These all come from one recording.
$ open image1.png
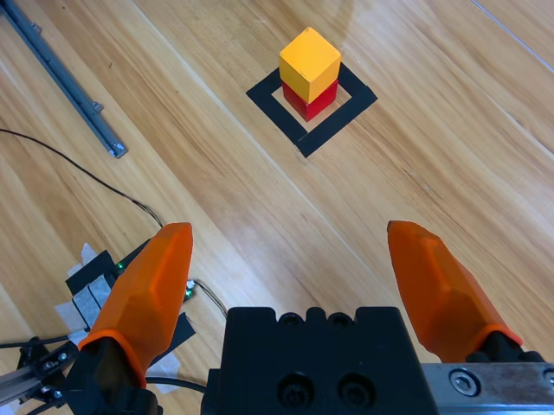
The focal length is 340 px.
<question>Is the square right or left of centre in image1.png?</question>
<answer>right</answer>
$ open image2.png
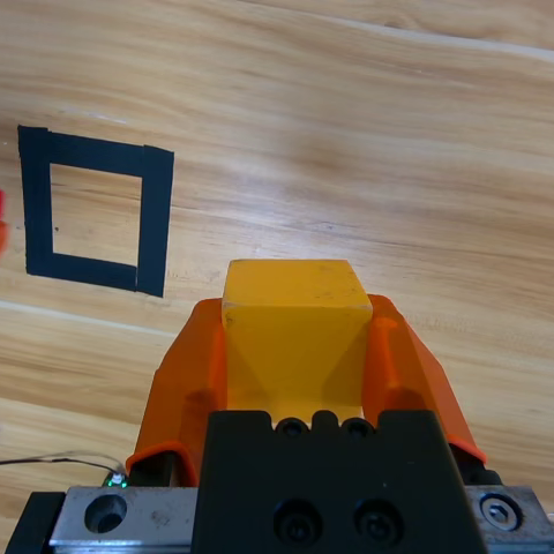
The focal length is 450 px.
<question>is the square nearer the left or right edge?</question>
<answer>left</answer>
